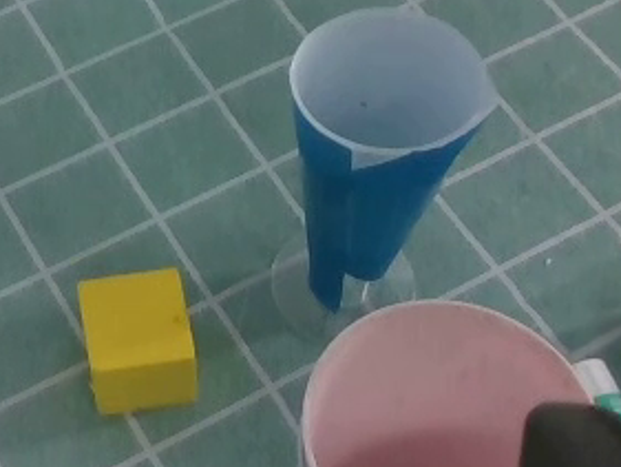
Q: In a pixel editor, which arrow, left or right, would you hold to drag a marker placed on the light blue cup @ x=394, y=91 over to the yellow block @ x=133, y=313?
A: left
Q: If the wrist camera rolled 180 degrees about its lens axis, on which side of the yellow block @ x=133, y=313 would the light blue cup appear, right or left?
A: left
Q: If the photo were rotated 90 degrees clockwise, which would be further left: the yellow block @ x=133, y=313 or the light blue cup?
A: the yellow block
